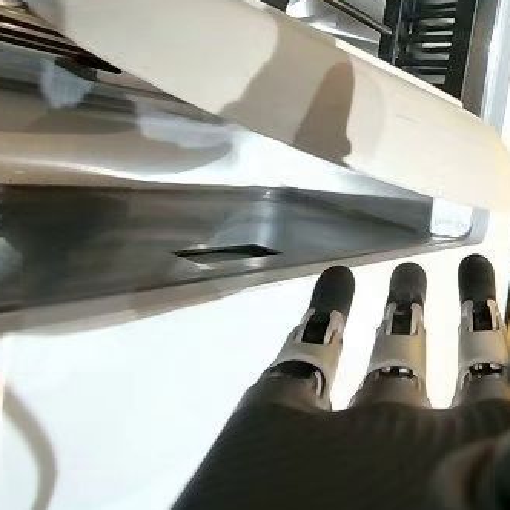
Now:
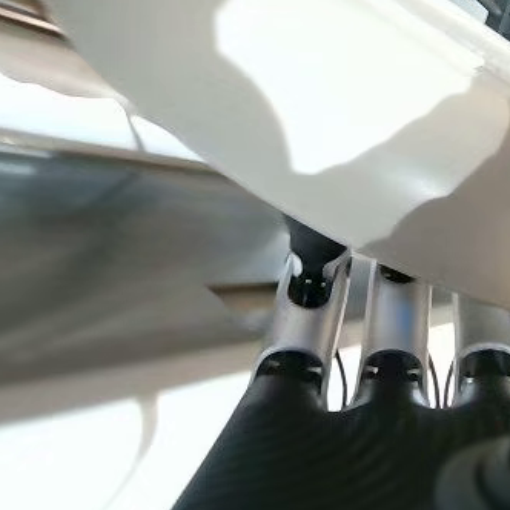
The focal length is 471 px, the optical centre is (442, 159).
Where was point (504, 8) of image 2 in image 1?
out of view
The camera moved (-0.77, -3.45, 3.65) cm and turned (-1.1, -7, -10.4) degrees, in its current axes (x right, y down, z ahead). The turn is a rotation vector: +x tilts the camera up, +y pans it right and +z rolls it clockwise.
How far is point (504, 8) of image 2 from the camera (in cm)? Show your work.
Match in image 1: out of view, so can't triangulate
Estimated depth ≈ 36.1 cm
